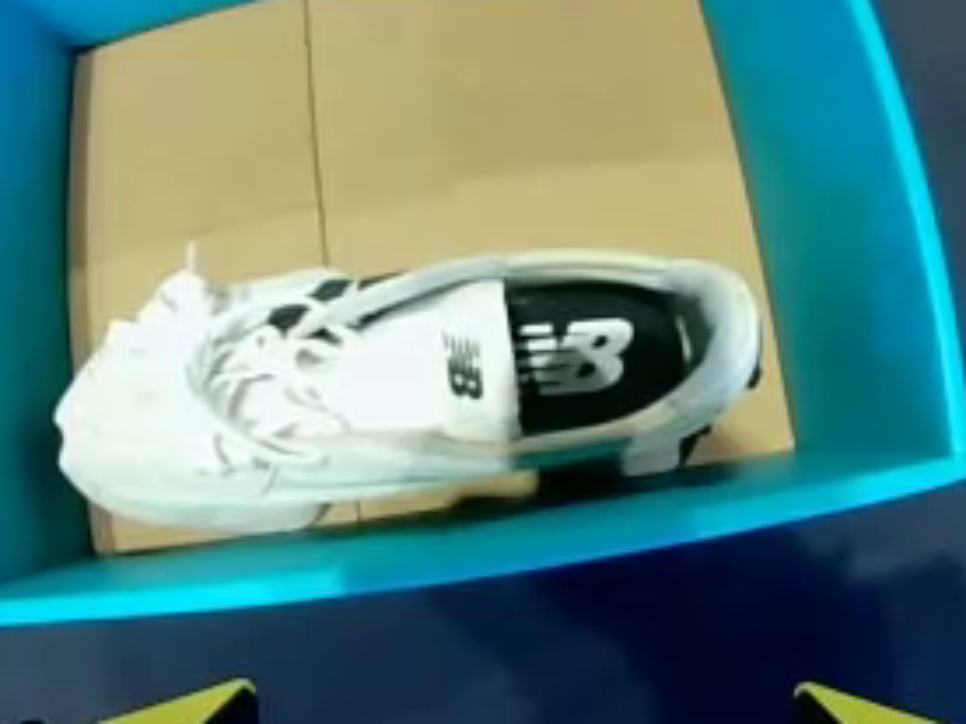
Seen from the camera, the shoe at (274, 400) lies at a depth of 246 mm.
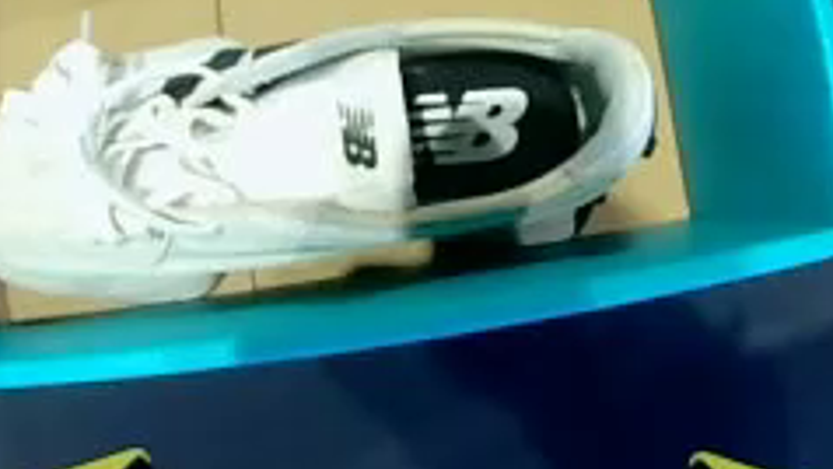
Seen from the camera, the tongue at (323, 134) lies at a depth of 239 mm.
